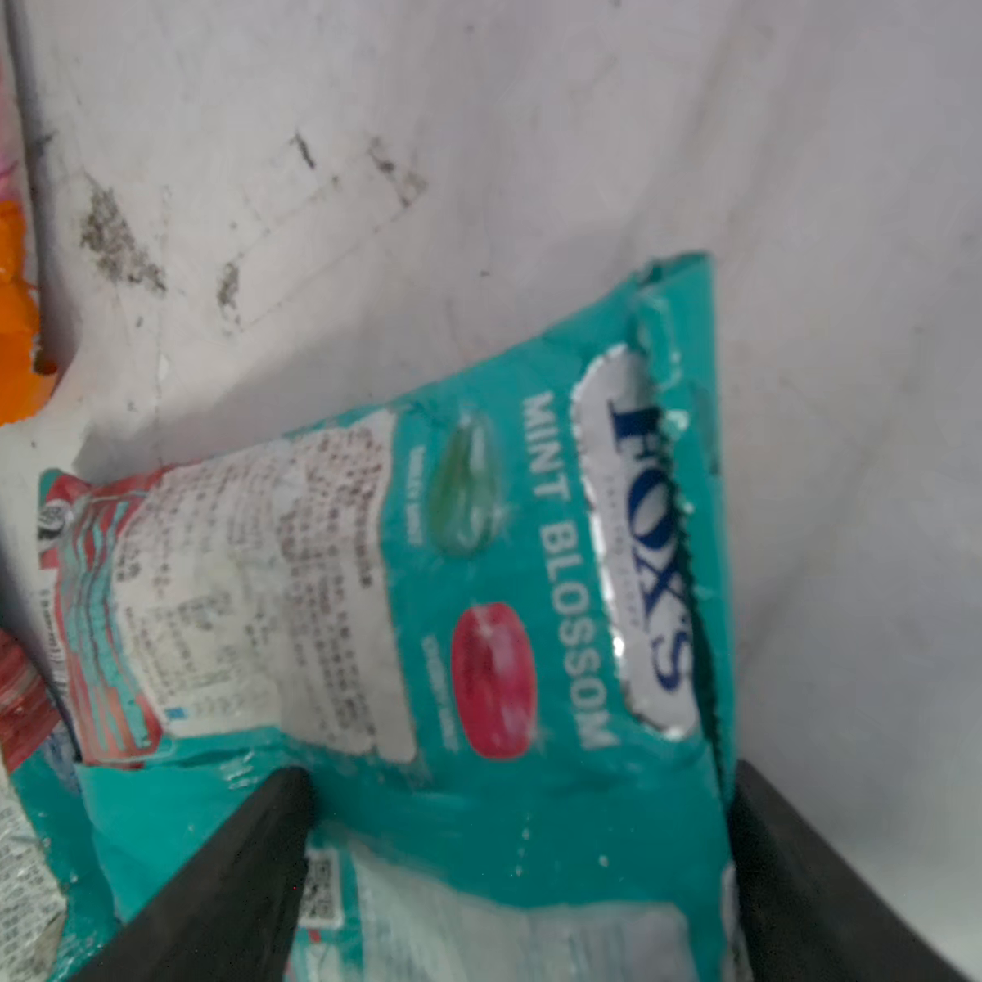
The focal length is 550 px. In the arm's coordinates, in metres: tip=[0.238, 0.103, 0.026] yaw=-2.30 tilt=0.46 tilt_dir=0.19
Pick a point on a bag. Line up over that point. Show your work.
Bag: pixel (278, 628)
Going straight down, the gripper lands at: (536, 740)
Gap right in the image ≈ -0.031 m
Gap up in the image ≈ 0.030 m
Image right, in the arm's axes = (cos(yaw), sin(yaw)) = (cos(-2.30), sin(-2.30)) = (-0.666, -0.746)
Image up, in the arm's axes = (-sin(yaw), cos(yaw)) = (0.746, -0.666)
Move = gap right * image right + gap up * image up = -0.031 * (-0.666, -0.746) + 0.030 * (0.746, -0.666) = (0.043, 0.003) m
Goal = tip + move = (0.238, 0.103) + (0.043, 0.003) = (0.281, 0.106) m
Length of the move = sqrt(0.043^2 + 0.003^2) = 0.043 m
Lined up already (within 0.02 m)? 0.043 >= 0.02, so no
